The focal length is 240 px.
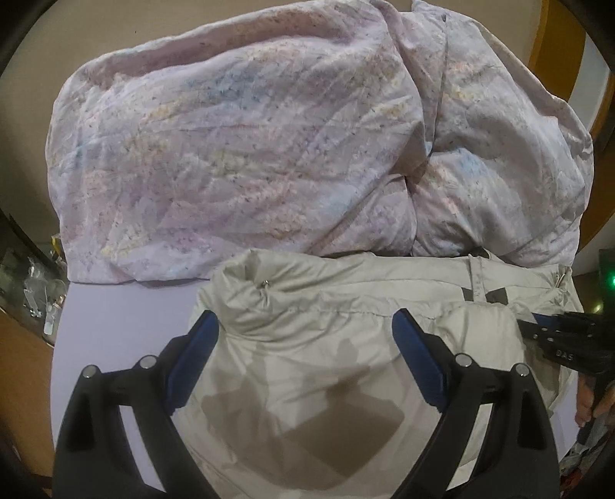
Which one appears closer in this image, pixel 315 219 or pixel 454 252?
pixel 315 219

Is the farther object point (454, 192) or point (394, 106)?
point (454, 192)

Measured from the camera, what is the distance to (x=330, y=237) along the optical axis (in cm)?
26.7

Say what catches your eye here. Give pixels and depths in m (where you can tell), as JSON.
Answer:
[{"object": "big pastel-printed quilt", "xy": [238, 161], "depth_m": 0.211}, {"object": "small metal snap", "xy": [265, 283]}, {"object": "pale beige padded jacket", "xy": [327, 346]}, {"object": "lilac table", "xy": [127, 326], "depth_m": 0.242}]

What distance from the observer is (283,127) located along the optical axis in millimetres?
202

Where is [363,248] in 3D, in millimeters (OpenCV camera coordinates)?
(69, -2, 282)

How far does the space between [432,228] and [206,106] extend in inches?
11.98

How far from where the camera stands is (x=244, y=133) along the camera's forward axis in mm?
197

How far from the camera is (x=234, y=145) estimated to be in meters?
0.201

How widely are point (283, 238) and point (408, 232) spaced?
16.4 cm

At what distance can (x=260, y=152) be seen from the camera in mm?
210

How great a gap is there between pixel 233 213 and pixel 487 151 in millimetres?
337

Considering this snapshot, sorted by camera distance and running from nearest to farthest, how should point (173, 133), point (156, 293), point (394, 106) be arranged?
1. point (173, 133)
2. point (394, 106)
3. point (156, 293)

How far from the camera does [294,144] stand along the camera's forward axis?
0.695 ft

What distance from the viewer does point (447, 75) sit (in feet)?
0.614

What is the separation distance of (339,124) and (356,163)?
4.5 cm

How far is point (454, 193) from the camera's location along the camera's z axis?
0.255 meters

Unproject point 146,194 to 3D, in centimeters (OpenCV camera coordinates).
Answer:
(-17.7, -6.1, 21.4)
